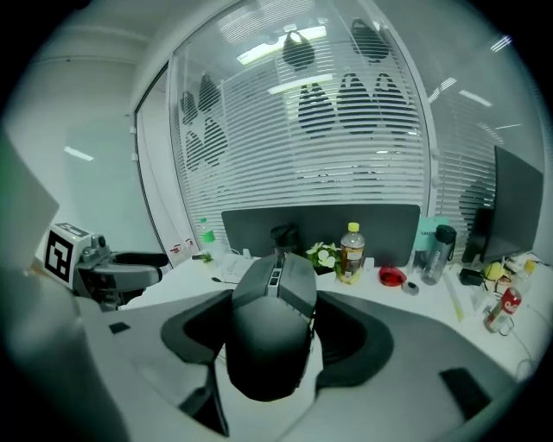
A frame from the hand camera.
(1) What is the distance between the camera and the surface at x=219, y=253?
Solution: It's roughly 28.5 in from the lens.
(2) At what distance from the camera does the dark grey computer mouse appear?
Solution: 2.6 in or so.
